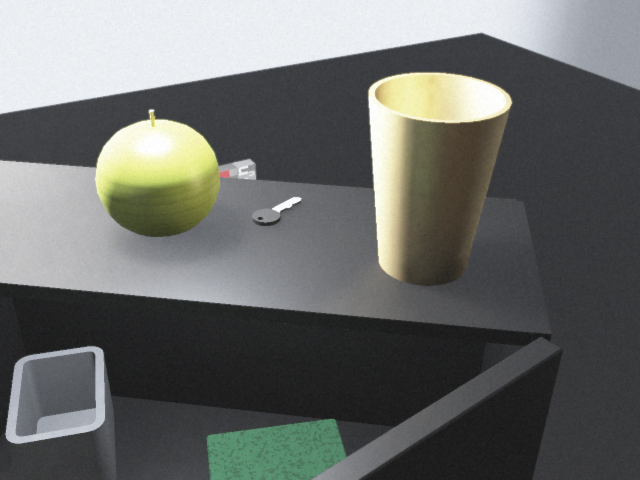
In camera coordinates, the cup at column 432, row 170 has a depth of 38.5 cm.
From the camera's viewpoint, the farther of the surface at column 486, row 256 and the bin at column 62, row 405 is the bin at column 62, row 405.
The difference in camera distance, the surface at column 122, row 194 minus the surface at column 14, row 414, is -12.9 cm.
